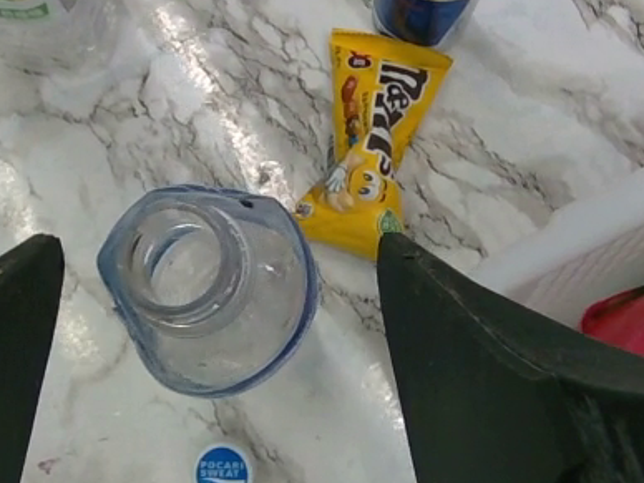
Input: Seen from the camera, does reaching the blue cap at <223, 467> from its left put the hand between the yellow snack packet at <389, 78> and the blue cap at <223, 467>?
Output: no
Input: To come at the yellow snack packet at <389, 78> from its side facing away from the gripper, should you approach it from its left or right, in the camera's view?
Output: right
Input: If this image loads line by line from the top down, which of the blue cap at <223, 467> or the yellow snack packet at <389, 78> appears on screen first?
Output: the yellow snack packet
